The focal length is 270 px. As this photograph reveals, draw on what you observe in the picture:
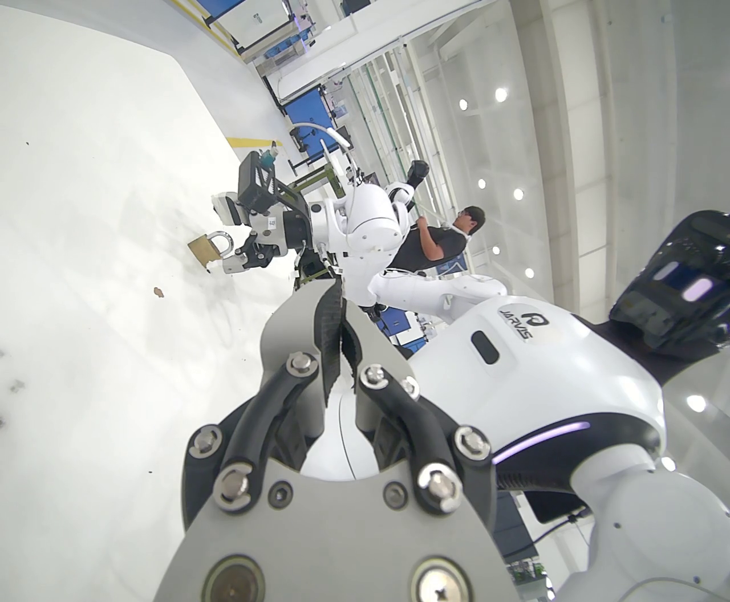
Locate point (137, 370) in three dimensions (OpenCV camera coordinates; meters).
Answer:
(-0.202, 0.064, 0.257)

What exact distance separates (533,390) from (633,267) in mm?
4757

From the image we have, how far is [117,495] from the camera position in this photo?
19.6cm

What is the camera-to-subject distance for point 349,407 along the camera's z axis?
484 mm

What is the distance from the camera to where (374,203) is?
0.39 m

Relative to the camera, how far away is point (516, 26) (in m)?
3.08

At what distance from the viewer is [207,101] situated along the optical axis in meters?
2.39

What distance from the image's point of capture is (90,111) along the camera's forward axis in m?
0.31

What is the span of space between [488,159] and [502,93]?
1100 millimetres

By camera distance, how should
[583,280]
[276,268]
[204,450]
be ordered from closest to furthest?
[204,450] → [276,268] → [583,280]

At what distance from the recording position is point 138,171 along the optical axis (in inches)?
14.27

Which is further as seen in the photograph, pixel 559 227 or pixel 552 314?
pixel 559 227

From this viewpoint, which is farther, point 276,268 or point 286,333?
point 276,268

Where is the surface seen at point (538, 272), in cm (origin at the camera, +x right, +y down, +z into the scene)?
(354.5, -58.8, 488.0)

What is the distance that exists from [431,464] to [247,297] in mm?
491

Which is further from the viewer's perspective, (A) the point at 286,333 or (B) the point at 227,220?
(B) the point at 227,220

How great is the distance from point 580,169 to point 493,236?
2.23m

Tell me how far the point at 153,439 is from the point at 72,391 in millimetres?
81

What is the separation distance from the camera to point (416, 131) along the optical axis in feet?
16.97

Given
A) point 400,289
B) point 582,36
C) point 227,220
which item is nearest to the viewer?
point 227,220

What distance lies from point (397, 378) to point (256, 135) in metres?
4.13

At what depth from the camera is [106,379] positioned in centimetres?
22.6

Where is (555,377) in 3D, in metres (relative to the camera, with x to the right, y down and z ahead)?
(0.256, 0.089, 0.321)
